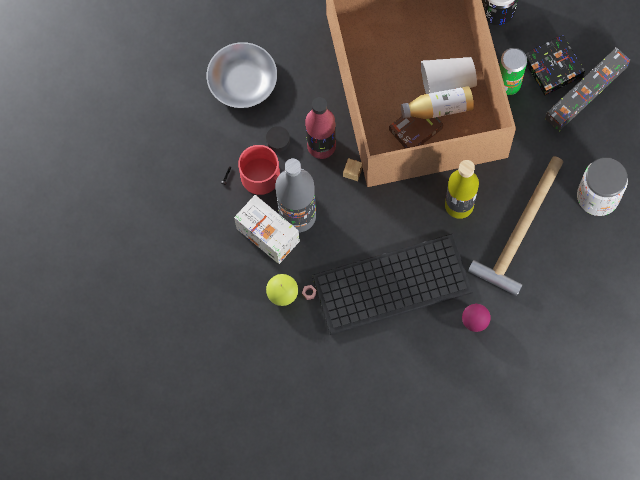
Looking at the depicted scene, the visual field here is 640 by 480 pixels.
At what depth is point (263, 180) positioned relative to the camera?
3.314m

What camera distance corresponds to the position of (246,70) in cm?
346.4

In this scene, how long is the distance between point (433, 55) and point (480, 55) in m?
0.101

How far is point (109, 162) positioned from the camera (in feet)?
11.199

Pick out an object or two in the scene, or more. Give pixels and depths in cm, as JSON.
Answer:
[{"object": "bottle", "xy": [296, 196], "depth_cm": 316.6}, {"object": "can", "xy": [513, 69], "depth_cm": 331.3}]

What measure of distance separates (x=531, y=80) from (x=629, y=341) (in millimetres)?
593

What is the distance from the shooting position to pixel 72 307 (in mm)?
3323

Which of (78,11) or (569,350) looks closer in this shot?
(569,350)

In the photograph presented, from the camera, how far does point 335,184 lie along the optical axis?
339.0 cm

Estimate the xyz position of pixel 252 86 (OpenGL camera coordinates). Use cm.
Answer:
(-14.3, 32.5, -345.3)

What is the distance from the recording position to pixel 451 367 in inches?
128.80

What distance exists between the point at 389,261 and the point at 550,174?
379mm

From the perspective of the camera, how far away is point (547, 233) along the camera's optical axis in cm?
335.0

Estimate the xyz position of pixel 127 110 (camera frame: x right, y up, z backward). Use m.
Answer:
(-0.406, 0.273, -3.447)

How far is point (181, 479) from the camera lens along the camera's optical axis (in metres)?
3.216

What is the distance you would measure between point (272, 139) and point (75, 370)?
0.624 m
